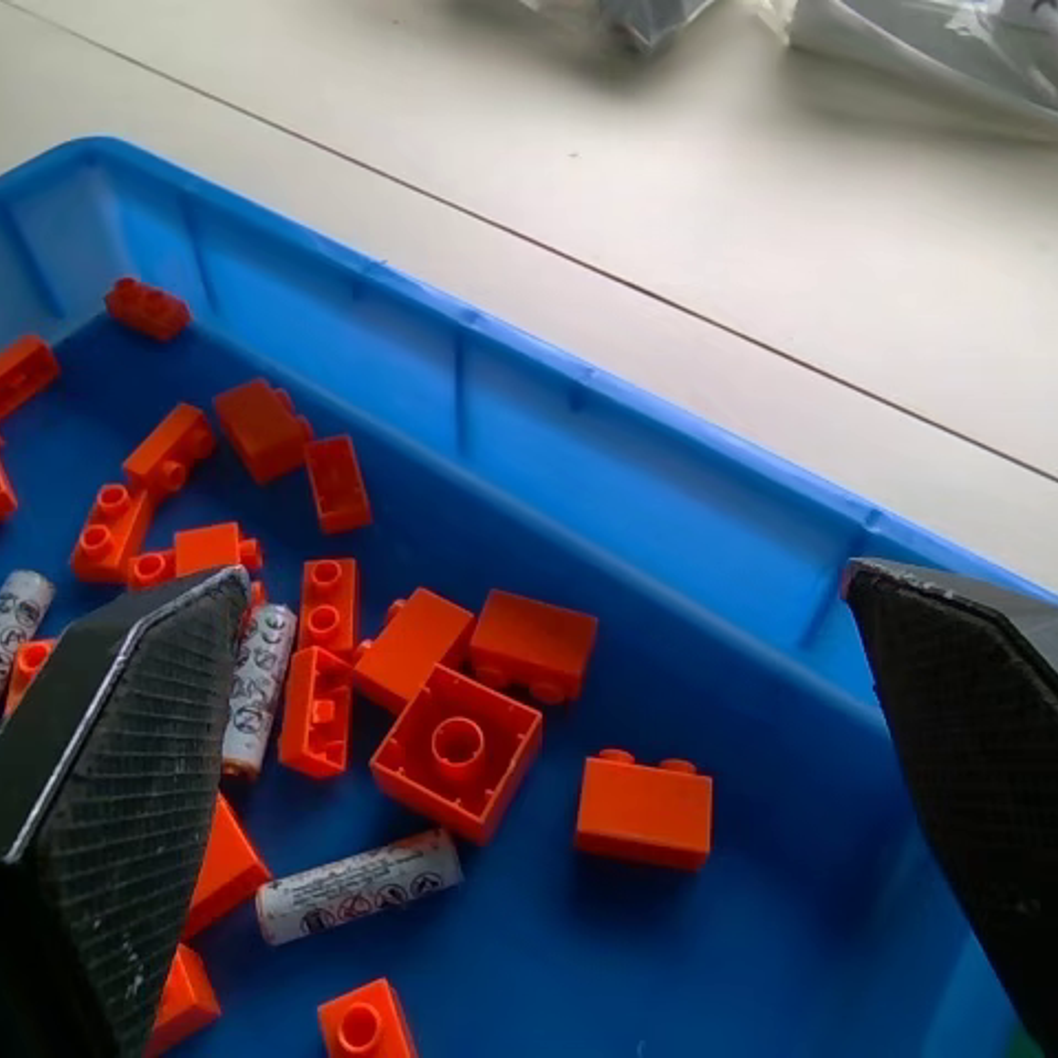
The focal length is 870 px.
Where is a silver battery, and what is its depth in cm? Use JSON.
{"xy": [384, 880], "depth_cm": 19.5}
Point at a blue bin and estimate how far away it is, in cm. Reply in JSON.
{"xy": [530, 474], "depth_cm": 25.7}
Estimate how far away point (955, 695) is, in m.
0.08
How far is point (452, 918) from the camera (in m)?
0.19
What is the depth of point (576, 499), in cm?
25.1
